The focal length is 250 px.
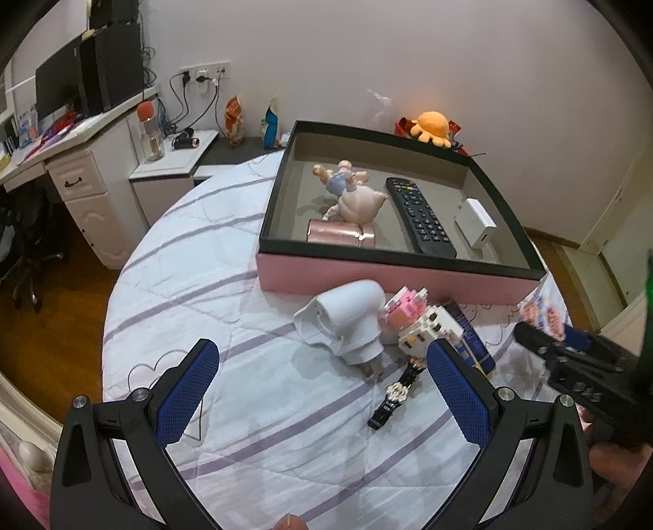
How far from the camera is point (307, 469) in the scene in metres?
0.122

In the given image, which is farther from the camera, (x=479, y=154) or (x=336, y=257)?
(x=479, y=154)

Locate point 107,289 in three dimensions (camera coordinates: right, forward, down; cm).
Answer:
(-104.7, 90.7, 10.3)

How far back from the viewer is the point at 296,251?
6.71 inches

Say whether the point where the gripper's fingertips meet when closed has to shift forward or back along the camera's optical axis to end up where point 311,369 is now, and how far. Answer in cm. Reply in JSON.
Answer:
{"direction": "forward", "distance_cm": 3.7}

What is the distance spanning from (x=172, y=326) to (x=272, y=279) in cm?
9.0

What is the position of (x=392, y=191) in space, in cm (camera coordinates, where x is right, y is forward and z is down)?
(9.0, 29.6, -9.6)

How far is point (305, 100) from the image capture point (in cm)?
92.4

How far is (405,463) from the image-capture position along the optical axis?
12.8 cm

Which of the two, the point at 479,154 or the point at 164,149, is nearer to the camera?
the point at 164,149

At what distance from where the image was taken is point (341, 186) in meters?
0.244

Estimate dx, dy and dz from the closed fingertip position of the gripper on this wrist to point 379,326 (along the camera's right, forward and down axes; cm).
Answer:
(4.1, 3.9, 0.6)

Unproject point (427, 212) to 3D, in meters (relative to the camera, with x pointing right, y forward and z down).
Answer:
(0.124, 0.270, -0.066)

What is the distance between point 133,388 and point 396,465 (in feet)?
0.644

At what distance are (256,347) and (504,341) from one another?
23.2 centimetres

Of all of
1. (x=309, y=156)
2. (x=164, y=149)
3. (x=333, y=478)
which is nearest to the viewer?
(x=333, y=478)

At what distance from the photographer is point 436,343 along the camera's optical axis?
0.100 meters

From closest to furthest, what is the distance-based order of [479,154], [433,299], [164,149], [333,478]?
[333,478], [433,299], [164,149], [479,154]

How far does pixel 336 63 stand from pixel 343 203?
0.965m

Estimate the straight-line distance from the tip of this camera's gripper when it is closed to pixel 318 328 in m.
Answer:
0.054

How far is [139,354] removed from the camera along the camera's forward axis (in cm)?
14.9

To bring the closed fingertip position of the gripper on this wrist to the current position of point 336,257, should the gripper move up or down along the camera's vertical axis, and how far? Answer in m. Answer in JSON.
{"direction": "up", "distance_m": 0.042}

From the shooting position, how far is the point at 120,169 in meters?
0.679

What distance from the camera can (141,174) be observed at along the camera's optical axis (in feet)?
2.496

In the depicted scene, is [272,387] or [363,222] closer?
[272,387]

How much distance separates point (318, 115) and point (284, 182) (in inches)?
37.22
